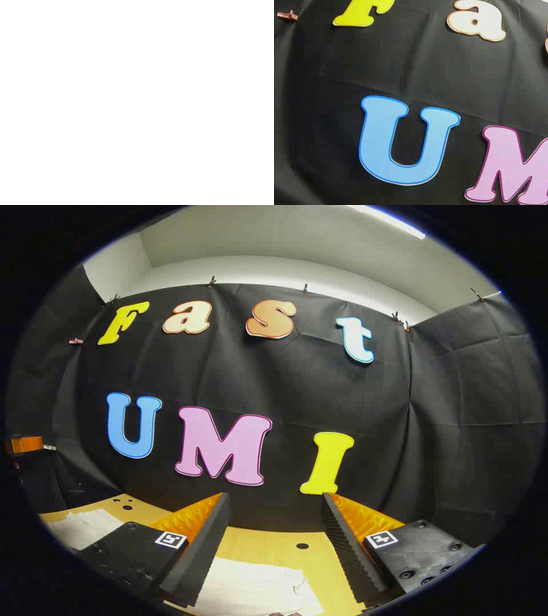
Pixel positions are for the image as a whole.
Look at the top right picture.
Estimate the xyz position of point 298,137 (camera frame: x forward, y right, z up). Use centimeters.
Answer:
(67.8, -43.8, -13.9)

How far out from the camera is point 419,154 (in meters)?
0.599

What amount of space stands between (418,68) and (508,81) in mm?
301

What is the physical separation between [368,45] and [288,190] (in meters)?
0.730

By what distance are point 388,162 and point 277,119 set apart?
1.657ft

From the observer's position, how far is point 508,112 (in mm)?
594

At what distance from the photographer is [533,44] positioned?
628mm

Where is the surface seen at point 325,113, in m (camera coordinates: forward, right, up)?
(0.650, -0.297, -0.038)

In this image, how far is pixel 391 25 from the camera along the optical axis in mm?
669

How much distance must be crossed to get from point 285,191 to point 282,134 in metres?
0.277

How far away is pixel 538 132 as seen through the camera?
1.867 feet

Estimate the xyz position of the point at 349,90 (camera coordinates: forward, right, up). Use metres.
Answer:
(0.643, -0.202, 0.050)

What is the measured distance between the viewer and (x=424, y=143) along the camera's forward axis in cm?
60.1

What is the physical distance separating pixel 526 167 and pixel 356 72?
66.9 cm

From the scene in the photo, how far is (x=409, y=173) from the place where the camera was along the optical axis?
600 millimetres

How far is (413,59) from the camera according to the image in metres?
0.630

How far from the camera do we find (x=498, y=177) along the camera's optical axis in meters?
0.568

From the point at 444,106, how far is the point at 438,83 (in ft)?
0.285
